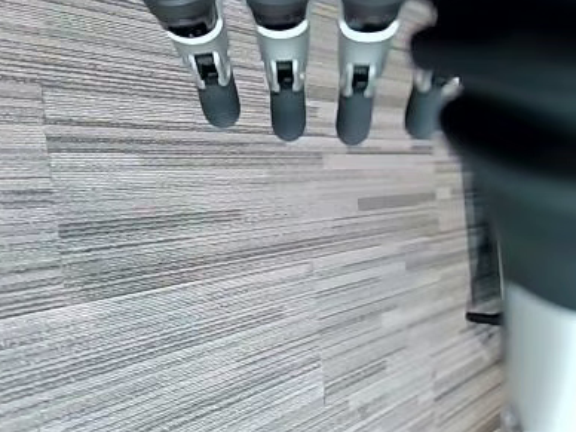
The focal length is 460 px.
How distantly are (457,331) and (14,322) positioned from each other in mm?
934

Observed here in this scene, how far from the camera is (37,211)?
1.948ft

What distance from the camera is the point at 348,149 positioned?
0.900 metres

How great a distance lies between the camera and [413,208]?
1023 mm

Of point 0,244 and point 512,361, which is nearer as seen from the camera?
point 512,361

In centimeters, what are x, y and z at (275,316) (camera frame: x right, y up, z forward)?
(-1.7, -17.2, 80.3)

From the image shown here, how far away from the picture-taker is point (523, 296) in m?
0.084

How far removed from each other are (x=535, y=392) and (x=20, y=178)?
1.988 feet

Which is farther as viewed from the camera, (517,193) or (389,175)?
(389,175)

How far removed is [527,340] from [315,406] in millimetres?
829

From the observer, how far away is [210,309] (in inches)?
28.83

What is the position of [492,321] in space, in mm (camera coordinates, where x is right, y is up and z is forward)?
(527, -274, 1142)

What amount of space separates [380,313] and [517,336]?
895 mm

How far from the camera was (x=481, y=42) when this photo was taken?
5.7 cm

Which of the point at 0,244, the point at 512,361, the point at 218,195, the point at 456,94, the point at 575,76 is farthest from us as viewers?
the point at 218,195

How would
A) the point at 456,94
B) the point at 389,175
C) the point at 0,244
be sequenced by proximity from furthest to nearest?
the point at 389,175
the point at 0,244
the point at 456,94

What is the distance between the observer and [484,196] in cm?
7.8

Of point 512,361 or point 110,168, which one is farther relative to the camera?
point 110,168

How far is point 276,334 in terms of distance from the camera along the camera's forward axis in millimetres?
805

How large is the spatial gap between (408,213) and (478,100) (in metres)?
0.980

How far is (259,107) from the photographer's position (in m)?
0.777

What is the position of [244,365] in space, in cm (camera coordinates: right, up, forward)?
(-6.5, -24.0, 76.8)

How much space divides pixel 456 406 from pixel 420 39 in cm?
123.6
